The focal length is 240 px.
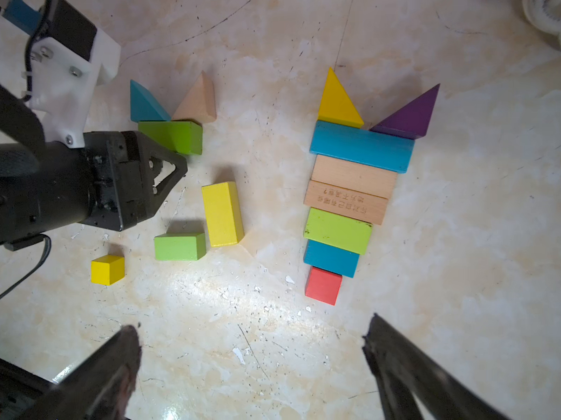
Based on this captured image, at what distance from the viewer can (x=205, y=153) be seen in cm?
26.0

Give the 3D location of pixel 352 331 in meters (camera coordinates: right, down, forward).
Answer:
(0.075, 0.120, 0.266)

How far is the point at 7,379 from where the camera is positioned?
302 mm

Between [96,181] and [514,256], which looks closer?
[96,181]

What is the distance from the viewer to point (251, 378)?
0.280 meters

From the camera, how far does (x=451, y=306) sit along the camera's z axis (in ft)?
0.841

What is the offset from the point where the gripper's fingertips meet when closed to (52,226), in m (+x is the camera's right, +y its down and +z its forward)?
(-0.140, -0.038, 0.044)

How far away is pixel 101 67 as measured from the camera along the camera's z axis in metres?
0.162

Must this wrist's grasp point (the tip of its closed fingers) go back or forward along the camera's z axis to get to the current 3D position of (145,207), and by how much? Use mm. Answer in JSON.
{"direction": "forward", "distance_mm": 83}

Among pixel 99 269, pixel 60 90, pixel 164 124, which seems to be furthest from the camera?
pixel 99 269

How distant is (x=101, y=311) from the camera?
0.944 ft

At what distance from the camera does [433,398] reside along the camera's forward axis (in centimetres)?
7.1

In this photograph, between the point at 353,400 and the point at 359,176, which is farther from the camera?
the point at 353,400

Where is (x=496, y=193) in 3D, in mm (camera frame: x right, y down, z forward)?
(199, -15, 244)

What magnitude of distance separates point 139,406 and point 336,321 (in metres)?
0.276

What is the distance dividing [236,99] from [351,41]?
0.415 ft

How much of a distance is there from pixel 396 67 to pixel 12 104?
0.948 feet

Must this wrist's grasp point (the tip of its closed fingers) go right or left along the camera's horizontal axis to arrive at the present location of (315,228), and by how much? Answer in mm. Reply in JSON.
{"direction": "right", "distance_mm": 44}

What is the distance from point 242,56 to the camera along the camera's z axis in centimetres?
24.8

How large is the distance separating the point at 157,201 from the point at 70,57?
0.360 ft

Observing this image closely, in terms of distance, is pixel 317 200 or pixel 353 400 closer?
pixel 317 200

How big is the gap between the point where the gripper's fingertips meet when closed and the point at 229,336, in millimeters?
209

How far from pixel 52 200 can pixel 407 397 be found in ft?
0.664

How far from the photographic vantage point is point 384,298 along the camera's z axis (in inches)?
10.24

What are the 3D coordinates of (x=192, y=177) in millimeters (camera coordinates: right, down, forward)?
(-103, -35, 263)

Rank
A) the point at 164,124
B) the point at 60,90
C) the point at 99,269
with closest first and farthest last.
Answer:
the point at 60,90
the point at 164,124
the point at 99,269

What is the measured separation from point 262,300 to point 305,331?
57mm
